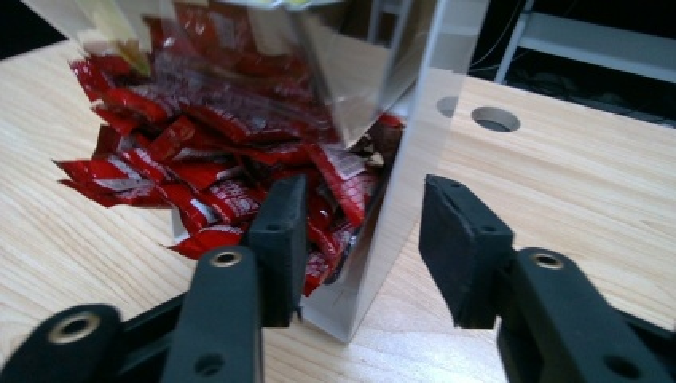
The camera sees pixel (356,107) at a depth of 99 mm.
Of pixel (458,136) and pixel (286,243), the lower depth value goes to pixel (286,243).
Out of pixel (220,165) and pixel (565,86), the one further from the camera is pixel (565,86).
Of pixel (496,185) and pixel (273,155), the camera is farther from pixel (496,185).
